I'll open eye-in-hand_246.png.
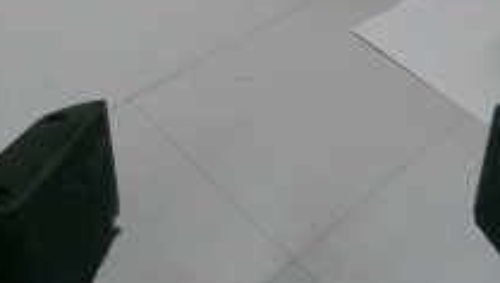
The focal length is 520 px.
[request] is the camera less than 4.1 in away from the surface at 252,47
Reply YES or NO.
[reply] NO
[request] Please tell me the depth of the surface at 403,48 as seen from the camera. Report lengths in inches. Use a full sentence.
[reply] The surface at 403,48 lies at roughly 9.1 in from the camera.
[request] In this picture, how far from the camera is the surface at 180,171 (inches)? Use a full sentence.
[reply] The surface at 180,171 lies at roughly 7.3 in from the camera.
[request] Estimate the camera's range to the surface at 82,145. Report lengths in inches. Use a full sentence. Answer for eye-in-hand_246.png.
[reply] Looking through the camera, the surface at 82,145 is about 3.7 in away.
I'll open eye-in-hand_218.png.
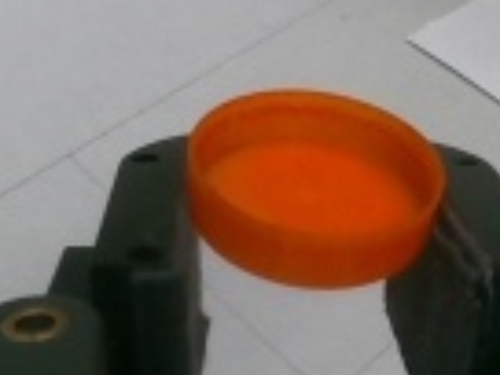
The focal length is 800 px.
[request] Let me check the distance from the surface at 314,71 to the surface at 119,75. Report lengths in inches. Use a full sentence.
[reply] The actual distance between the surface at 314,71 and the surface at 119,75 is close to 2.1 in.
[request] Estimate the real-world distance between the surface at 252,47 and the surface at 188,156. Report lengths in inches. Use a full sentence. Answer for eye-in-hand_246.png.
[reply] A straight line from the surface at 252,47 to the surface at 188,156 would be 2.6 in long.
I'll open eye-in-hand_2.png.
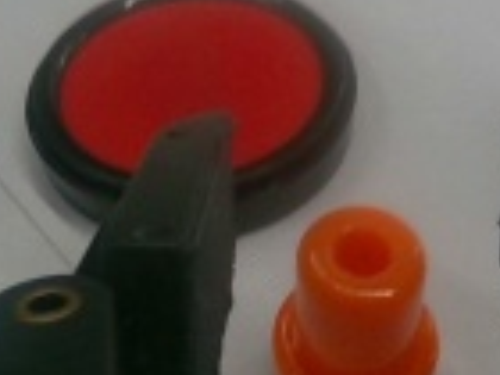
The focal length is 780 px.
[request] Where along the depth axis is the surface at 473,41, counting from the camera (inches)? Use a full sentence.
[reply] The camera sees the surface at 473,41 at a depth of 7.3 in.
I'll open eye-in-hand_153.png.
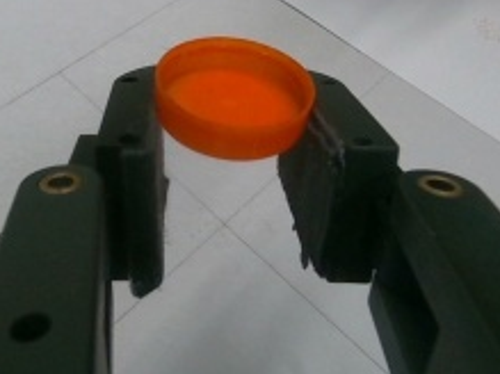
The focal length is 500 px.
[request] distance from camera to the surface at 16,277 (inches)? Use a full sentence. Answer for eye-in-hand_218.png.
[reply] Seen from the camera, the surface at 16,277 lies at a depth of 7.1 in.
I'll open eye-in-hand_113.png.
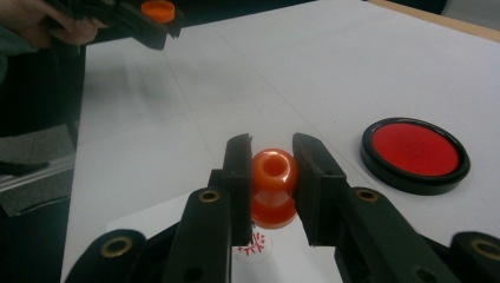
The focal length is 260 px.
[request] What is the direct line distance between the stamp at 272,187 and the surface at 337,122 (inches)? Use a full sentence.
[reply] Measured in 3D, the distance from the stamp at 272,187 to the surface at 337,122 is 6.6 in.
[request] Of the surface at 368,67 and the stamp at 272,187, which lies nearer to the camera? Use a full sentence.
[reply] Of the surface at 368,67 and the stamp at 272,187, nearest the camera position is the stamp at 272,187.
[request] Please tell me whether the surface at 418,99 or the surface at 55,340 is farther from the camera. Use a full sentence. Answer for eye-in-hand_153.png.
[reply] Looking at the surface at 418,99 and the surface at 55,340, the one further back is the surface at 418,99.
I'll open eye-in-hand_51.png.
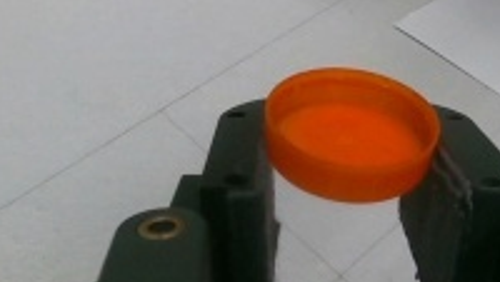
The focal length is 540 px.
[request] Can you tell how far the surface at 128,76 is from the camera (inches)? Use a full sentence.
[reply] In this image, the depth of the surface at 128,76 is roughly 8.6 in.
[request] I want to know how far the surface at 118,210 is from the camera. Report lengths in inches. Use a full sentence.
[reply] The range from the camera to the surface at 118,210 is 7.1 in.
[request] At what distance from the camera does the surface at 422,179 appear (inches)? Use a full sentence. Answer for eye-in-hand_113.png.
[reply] Measured from the camera, the surface at 422,179 is 6.5 in away.
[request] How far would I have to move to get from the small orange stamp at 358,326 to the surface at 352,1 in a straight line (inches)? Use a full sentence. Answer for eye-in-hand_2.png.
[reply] The estimated distance from the surface at 352,1 to the small orange stamp at 358,326 is 4.5 in.
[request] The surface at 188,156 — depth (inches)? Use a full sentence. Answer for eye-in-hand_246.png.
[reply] As far as I can tell, the surface at 188,156 is 7.4 in from the camera.
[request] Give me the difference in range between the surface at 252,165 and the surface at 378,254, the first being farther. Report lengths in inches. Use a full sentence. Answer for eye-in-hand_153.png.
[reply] The depth gap between the surface at 378,254 and the farther surface at 252,165 is 3.5 in.
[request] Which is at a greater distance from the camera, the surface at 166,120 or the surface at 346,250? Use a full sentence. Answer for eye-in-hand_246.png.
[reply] Between the surface at 346,250 and the surface at 166,120, the one that lies farther from the camera is the surface at 166,120.
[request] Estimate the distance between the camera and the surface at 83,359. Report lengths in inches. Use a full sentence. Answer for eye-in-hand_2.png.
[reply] The estimated depth of the surface at 83,359 from the camera is 2.5 in.
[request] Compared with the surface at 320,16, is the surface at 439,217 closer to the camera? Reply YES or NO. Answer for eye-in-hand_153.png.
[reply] YES
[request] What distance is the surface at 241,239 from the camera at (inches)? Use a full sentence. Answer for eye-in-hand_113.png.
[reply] In camera coordinates, the surface at 241,239 has a depth of 2.8 in.
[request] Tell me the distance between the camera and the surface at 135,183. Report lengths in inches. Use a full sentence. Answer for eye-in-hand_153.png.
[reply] The range from the camera to the surface at 135,183 is 3.2 in.
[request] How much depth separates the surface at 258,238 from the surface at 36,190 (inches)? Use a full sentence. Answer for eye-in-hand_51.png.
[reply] The surface at 36,190 is more remote from the camera than the surface at 258,238 by 4.1 in.
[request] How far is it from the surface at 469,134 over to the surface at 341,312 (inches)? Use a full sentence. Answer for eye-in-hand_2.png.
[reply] The distance of the surface at 469,134 from the surface at 341,312 is about 3.0 in.
